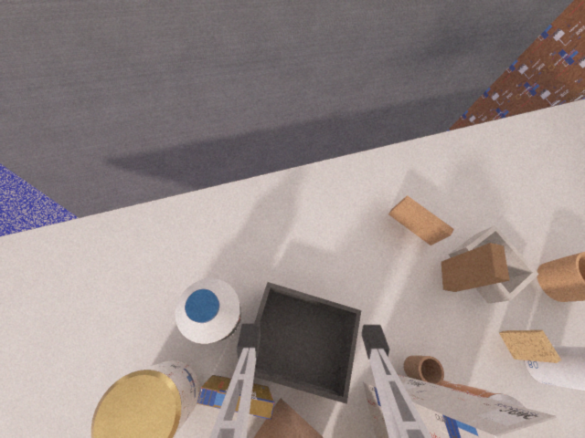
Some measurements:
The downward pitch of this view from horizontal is 65°.
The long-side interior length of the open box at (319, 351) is 121 mm.
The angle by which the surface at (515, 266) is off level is 90°.
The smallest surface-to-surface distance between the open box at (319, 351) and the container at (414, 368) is 89 mm.
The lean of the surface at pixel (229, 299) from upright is 35°.
